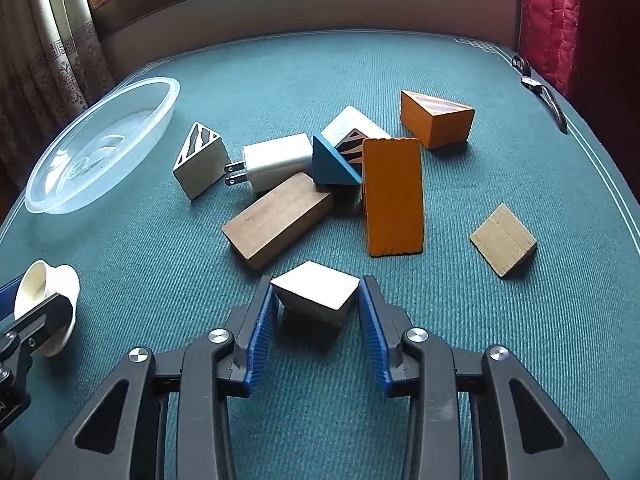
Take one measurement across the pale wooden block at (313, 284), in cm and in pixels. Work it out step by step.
Physical span ≈ 2.4 cm
Opposite edges: (303, 314), (321, 264)
Span in the image = sqrt((321 - 303)^2 + (314 - 264)^2) = 53 px
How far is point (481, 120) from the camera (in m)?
0.206
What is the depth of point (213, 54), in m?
0.407
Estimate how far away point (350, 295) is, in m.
0.111
